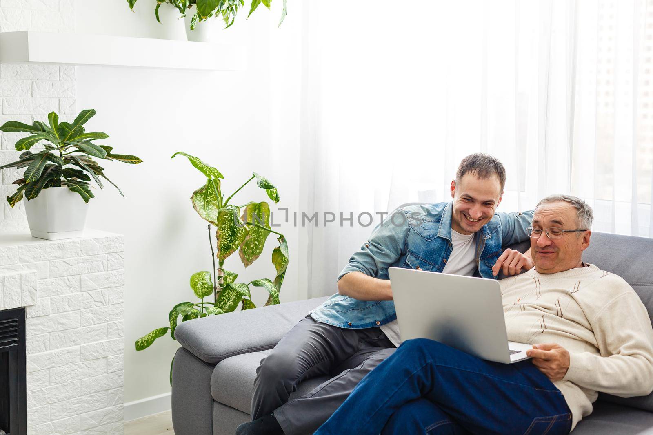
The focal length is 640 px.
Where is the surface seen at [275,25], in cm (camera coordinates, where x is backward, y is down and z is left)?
(-347, -104, 28)

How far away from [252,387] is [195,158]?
1244 millimetres

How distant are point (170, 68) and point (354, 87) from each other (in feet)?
2.98

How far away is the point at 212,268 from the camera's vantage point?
131 inches

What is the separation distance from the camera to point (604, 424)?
1.74m

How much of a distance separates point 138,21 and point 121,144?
1.85 ft

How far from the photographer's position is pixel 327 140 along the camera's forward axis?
3.34 m

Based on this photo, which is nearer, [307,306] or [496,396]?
[496,396]

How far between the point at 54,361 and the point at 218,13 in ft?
5.43

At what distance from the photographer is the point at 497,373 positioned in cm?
168

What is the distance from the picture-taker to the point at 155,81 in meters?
3.02

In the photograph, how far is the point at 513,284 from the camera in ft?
6.98

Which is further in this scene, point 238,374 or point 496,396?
point 238,374

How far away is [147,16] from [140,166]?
2.26ft

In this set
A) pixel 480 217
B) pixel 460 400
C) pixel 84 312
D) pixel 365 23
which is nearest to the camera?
pixel 460 400

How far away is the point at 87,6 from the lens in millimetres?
2781

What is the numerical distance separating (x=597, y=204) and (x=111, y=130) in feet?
6.76

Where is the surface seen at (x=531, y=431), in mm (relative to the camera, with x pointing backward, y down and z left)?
(-1657, 556, -533)

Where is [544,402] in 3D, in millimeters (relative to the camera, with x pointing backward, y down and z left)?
(-1677, 485, -571)

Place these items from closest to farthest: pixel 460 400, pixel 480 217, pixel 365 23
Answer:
pixel 460 400 < pixel 480 217 < pixel 365 23

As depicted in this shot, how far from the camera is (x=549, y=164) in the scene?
2406 millimetres

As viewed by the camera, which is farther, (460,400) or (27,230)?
(27,230)

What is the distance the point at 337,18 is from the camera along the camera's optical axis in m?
3.24
